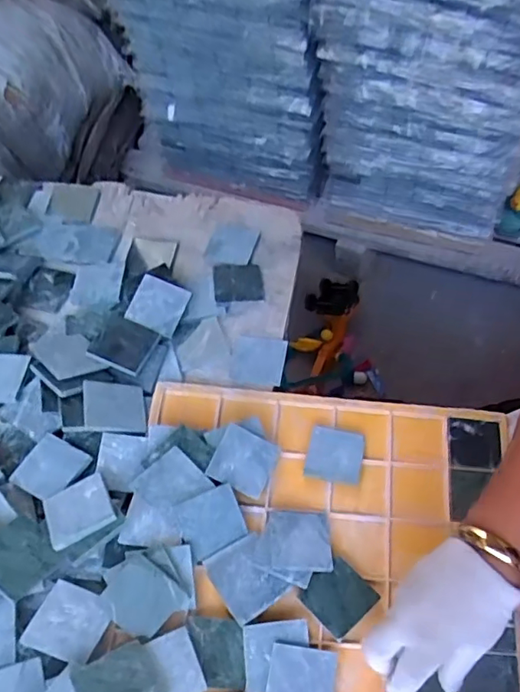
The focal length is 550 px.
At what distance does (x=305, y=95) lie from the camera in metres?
1.163

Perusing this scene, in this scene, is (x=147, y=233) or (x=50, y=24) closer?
(x=147, y=233)

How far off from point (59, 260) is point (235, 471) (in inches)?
12.63

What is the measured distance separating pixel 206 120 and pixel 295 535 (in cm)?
101.3

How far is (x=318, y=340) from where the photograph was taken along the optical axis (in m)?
1.137

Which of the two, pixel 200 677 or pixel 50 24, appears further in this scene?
pixel 50 24

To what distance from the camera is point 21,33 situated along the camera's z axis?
1133mm

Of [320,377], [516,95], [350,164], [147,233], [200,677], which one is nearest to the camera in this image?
[200,677]

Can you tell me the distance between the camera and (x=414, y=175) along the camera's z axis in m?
1.152

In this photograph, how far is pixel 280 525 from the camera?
424 mm

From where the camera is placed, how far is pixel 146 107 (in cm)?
128.0

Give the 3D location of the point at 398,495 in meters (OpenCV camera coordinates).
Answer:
(0.121, 0.131, 0.453)

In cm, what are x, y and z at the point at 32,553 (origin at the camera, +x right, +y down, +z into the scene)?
(-16.9, 15.9, 41.7)

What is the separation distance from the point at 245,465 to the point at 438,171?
2.870ft

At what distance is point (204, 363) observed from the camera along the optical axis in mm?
546

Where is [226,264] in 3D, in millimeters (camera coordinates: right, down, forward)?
(-30, -77, 607)

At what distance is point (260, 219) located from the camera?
654 millimetres

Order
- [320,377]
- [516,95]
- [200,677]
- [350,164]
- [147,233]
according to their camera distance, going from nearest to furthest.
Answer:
[200,677], [147,233], [516,95], [320,377], [350,164]

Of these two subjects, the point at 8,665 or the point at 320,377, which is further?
the point at 320,377

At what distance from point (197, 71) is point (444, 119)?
18.37 inches

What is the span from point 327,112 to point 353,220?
216 mm

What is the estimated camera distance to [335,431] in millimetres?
479

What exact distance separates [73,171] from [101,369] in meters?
0.788
